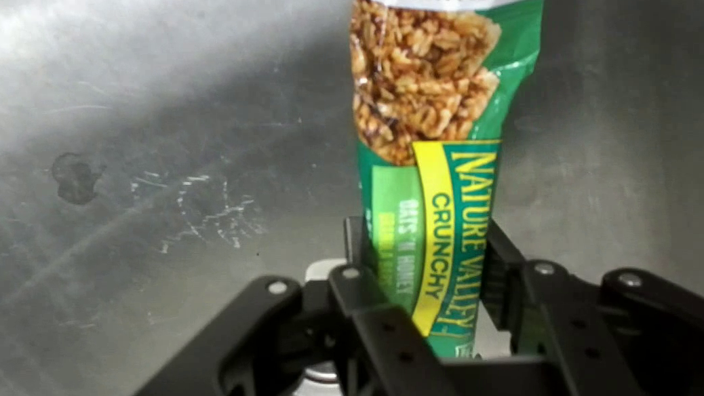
Which would the camera see as farther away: the point at (561, 26) or the point at (275, 281)?
Answer:
The point at (561, 26).
Could you estimate how far the point at (499, 273) is from the camera?
Answer:
5.5 in.
Estimate the distance between the camera and the packet at pixel (433, 113).
Answer:
5.0 in.
Which of the point at (415, 124) and the point at (144, 123) is at the greater distance from the camera?
Answer:
The point at (144, 123).
I'd like to know the distance between the packet at pixel (433, 113) and the point at (144, 123).
Answer:
5.2 in.
